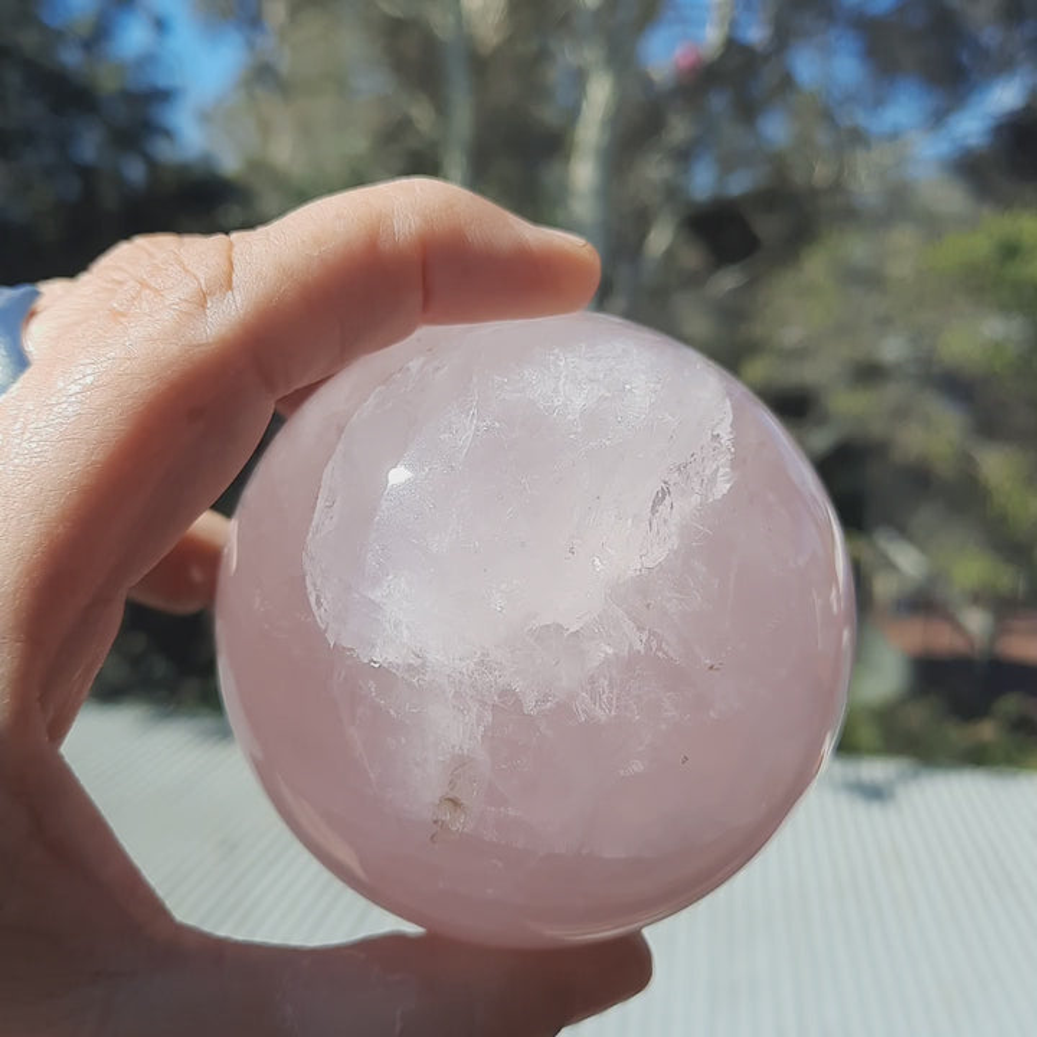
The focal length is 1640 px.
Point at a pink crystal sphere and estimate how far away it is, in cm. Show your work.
Position in the image: (536, 630)
Edges: (221, 656), (851, 599)
Size in pixels = sqrt((851 - 221)^2 + (656 - 599)^2) = 633 px
Real size ≈ 8.0 cm
Depth = focal length * real size / size in pixels = 1640 * 8.0 / 633 = 20.7 cm
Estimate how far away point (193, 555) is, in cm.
28.4
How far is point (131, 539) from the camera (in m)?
0.207
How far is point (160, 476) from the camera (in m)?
0.206
